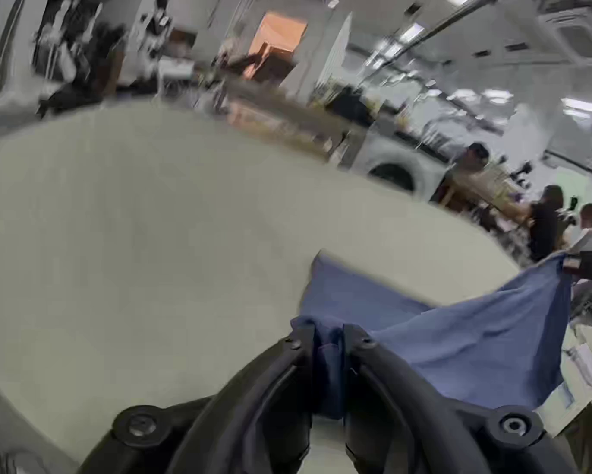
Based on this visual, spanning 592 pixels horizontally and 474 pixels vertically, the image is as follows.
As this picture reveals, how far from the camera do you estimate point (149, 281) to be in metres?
0.27

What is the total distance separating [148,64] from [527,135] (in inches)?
322.50

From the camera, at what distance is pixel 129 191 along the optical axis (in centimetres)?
38.1

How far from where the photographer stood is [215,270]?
33.3cm

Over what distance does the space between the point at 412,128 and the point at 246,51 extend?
18.093 feet

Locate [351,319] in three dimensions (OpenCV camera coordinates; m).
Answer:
(0.070, 0.108, 0.304)

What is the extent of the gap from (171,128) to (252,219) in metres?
0.52

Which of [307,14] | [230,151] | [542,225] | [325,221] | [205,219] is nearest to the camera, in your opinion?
[205,219]

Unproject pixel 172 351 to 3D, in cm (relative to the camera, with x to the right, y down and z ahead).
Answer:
(-13.1, 12.0, 22.3)

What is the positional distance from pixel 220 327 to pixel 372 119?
4.481 feet

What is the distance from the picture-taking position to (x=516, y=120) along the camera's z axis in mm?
4159

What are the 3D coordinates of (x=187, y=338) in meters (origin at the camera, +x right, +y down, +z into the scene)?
(-0.121, 0.111, 0.241)

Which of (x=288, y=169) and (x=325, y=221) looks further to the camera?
(x=288, y=169)

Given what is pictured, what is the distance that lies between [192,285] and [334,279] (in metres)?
0.22

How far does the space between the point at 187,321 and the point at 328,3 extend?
6.87m

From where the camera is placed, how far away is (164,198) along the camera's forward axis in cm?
40.7

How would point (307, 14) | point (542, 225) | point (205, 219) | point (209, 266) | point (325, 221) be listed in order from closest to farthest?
point (209, 266)
point (205, 219)
point (325, 221)
point (542, 225)
point (307, 14)

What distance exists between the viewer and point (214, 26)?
399.7 cm

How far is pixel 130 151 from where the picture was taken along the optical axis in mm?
484

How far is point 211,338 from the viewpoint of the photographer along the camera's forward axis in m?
0.25

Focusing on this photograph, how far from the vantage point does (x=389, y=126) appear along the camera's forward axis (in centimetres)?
126.6

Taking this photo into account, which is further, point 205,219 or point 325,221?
point 325,221

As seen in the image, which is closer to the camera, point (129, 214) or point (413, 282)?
point (129, 214)
